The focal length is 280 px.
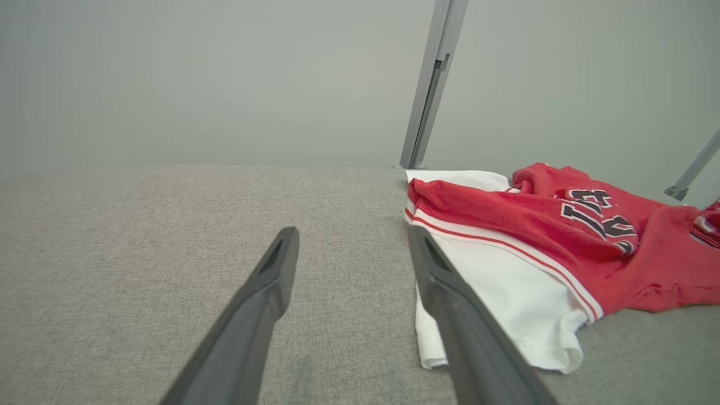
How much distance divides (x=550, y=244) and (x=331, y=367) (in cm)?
17.6

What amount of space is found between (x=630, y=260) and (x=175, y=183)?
44.6 cm

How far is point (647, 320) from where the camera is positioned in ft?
0.672

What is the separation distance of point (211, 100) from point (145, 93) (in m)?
0.121

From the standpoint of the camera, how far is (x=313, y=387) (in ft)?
0.473

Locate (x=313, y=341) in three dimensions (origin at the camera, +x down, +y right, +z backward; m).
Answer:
(0.085, -0.028, -0.164)

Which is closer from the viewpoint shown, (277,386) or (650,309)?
(277,386)

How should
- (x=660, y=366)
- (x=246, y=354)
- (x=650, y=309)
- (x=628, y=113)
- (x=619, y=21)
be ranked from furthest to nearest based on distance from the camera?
(x=628, y=113) > (x=619, y=21) > (x=650, y=309) > (x=660, y=366) > (x=246, y=354)

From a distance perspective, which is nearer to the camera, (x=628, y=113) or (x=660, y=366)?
(x=660, y=366)

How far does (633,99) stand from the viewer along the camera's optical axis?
27.98 inches

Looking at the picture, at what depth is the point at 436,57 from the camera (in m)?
0.588

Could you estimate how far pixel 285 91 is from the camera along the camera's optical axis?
57.3 centimetres

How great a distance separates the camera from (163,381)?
5.44 inches

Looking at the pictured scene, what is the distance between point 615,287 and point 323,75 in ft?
1.807

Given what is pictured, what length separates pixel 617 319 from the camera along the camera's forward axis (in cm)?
20.2

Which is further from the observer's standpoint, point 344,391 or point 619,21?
point 619,21

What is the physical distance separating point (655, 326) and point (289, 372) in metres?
0.270

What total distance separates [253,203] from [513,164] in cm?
73.4

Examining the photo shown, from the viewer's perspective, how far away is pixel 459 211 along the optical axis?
23.4 centimetres

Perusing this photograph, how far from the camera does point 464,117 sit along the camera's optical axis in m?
0.678

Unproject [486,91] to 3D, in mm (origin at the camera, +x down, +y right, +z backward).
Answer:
(-248, 297, -650)

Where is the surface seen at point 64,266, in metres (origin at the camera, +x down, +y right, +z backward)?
(0.050, -0.212, -0.189)

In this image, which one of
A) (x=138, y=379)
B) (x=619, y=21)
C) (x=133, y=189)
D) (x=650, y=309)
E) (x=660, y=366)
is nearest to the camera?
(x=138, y=379)
